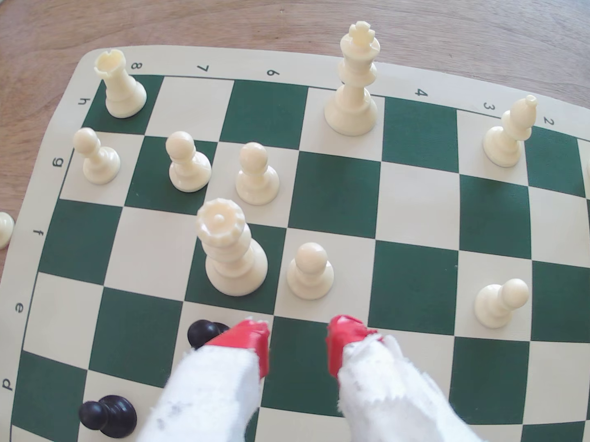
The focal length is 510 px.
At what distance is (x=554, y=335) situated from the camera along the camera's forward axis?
0.20 metres

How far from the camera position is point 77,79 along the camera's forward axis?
249 millimetres

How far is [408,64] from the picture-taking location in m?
0.25

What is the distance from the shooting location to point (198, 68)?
248mm

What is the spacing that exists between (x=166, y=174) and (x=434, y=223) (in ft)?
0.40

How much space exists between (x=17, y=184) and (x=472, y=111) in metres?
0.24

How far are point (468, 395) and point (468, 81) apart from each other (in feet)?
0.52

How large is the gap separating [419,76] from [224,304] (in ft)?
0.49

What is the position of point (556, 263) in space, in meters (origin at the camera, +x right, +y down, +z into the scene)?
(0.123, 0.019, 0.207)

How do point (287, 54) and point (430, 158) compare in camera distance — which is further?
point (287, 54)

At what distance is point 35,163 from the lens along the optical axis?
22.9cm

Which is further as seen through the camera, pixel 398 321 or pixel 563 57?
pixel 563 57

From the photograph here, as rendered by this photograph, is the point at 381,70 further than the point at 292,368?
Yes

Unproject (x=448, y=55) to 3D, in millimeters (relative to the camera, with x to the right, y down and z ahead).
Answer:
(84, -91, 252)

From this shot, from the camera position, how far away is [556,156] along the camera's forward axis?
0.749 ft

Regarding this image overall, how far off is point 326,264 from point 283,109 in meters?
0.09

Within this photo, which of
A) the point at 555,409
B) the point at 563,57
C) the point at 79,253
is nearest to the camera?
the point at 555,409

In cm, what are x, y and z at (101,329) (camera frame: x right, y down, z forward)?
(-8.2, 4.6, 19.8)

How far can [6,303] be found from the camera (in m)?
0.20

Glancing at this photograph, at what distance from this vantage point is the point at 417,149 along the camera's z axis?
22.8 centimetres

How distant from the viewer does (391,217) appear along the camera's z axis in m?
0.22

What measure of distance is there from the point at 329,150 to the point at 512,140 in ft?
0.29

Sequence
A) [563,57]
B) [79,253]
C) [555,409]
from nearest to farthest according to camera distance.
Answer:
1. [555,409]
2. [79,253]
3. [563,57]
